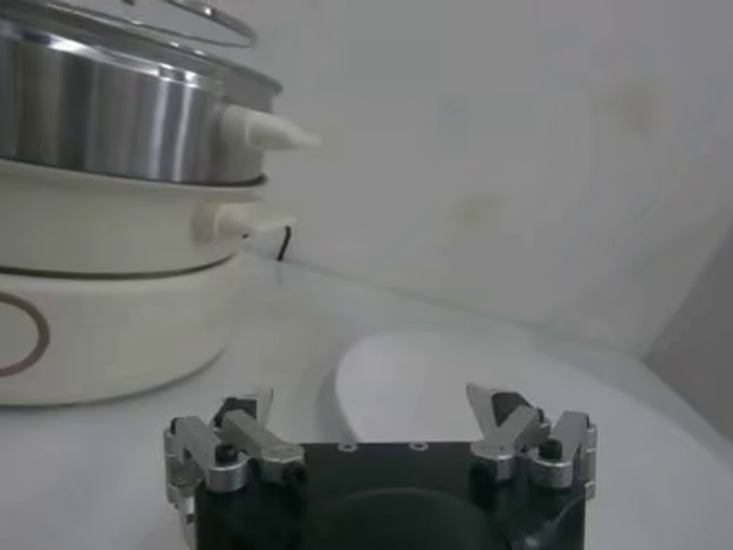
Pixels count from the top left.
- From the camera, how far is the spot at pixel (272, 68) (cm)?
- 67.0 centimetres
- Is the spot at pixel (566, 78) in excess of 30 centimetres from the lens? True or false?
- true
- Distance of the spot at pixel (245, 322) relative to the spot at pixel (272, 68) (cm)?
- 37.2 centimetres
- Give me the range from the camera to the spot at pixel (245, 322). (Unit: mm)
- 494 millimetres
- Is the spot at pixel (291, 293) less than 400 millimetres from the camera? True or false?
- false
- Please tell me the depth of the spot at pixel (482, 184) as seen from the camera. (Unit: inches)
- 26.9 inches
